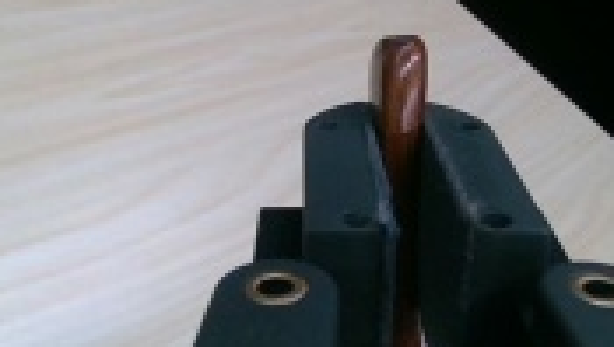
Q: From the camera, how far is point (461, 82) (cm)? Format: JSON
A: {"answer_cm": 46.5}
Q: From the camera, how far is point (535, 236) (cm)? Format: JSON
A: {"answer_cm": 7.7}
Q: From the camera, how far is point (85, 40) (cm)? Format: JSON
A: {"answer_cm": 34.9}
